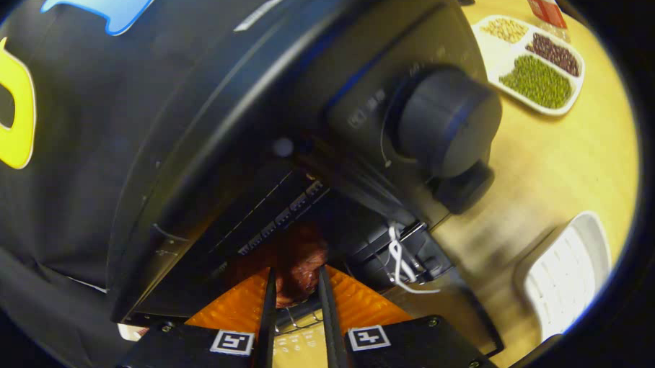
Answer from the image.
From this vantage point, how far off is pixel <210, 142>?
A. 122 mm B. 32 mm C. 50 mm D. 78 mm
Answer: C. 50 mm
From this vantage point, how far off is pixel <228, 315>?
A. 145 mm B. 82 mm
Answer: B. 82 mm
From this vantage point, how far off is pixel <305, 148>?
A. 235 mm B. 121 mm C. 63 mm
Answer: C. 63 mm
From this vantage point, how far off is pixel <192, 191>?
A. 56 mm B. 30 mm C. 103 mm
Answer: A. 56 mm
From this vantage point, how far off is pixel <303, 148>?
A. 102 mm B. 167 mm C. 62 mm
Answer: C. 62 mm
